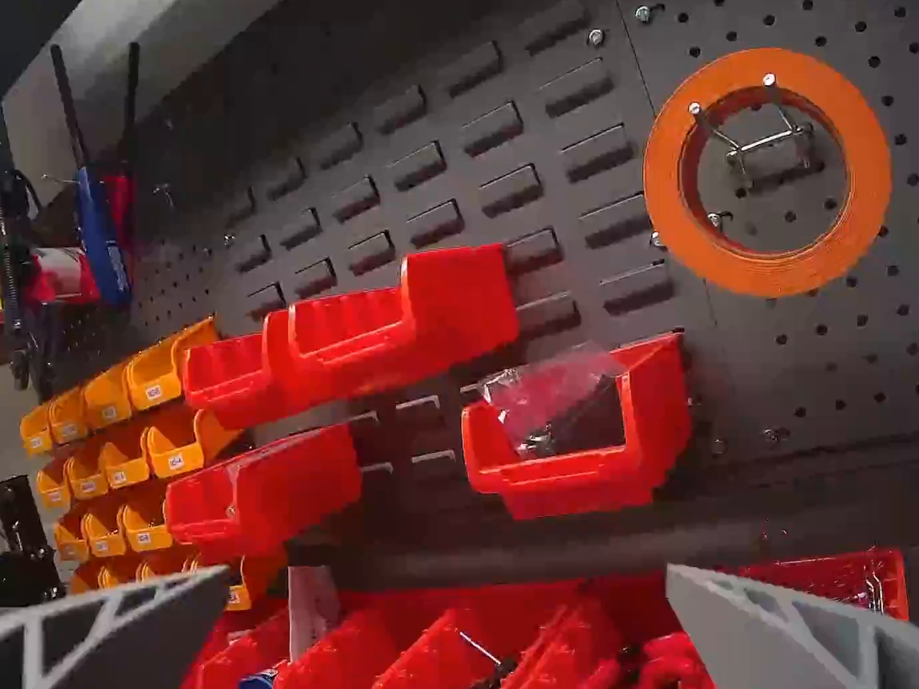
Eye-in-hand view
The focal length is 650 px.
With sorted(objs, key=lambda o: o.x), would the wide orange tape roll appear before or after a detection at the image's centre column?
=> after
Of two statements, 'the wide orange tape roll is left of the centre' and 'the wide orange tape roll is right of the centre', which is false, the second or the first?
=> the first
